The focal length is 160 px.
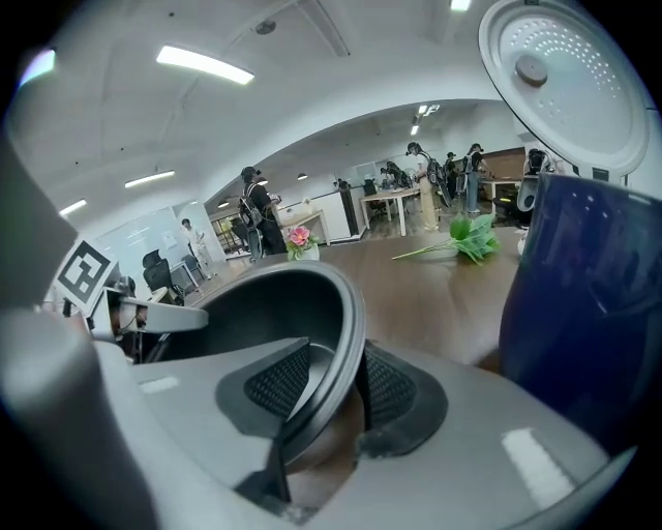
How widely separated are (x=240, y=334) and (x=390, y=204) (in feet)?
14.738

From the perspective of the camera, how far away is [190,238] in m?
3.750

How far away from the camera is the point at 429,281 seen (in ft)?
1.008

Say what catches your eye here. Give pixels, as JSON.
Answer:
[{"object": "navy rice cooker", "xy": [584, 300]}]

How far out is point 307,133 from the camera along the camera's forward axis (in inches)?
90.49

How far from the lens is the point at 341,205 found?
273.2cm

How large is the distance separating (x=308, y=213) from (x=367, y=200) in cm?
117.1

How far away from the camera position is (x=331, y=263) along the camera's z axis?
0.525m

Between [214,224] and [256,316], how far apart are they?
6.058 metres

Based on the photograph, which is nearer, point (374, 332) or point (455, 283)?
point (374, 332)

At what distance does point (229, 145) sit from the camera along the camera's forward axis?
9.193ft

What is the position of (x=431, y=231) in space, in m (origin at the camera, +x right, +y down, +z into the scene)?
(1.721, -0.548, 2.475)

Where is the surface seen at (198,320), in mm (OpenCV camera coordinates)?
(-146, 62, 131)

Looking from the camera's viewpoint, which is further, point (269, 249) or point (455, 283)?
point (269, 249)

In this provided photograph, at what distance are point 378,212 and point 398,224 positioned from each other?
3.728 ft

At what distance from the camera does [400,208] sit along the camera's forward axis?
2397 mm

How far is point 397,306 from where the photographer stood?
10.75 inches

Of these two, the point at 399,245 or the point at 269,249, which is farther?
the point at 269,249
